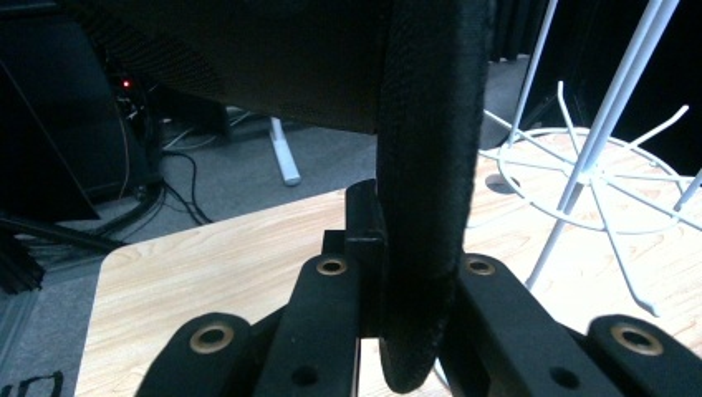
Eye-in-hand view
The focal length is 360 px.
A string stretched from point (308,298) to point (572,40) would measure 136 centimetres.
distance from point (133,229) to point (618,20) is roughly 168 centimetres
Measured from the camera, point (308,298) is 7 centimetres away.
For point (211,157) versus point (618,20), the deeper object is point (211,157).
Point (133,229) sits 130 centimetres from the camera.
